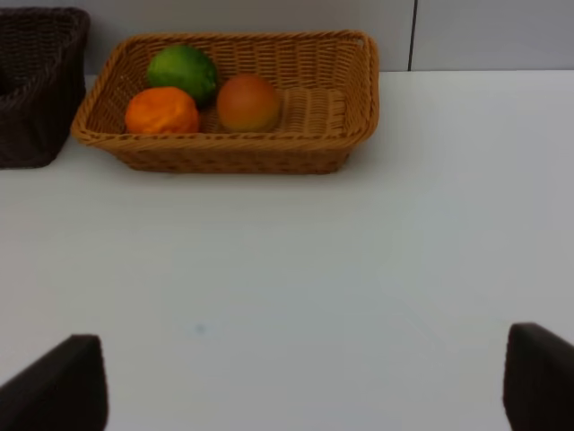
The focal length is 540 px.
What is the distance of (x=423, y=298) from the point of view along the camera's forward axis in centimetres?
43.8

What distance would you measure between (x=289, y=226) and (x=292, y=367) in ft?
0.475

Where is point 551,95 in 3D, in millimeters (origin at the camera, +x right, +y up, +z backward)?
(295, 137, -606)

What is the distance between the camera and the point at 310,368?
0.406 metres

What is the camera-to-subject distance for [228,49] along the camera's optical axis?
617 mm

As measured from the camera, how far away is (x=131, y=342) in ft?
1.433

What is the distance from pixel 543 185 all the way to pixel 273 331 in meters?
0.291

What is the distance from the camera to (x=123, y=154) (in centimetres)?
53.6

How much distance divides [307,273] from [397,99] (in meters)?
0.271

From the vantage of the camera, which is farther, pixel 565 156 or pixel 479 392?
pixel 565 156

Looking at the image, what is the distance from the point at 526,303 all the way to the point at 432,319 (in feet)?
0.242

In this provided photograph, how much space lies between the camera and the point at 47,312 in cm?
46.5

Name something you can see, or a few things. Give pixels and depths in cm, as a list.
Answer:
- orange-tan basket (225, 157): 52.9 cm
- dark basket (36, 90): 52.3 cm

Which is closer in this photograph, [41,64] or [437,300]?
[437,300]

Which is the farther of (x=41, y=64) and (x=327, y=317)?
(x=41, y=64)

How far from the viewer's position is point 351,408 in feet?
1.254

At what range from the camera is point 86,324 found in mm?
453

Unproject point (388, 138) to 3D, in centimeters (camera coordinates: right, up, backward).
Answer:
(11.1, 8.7, -58.3)
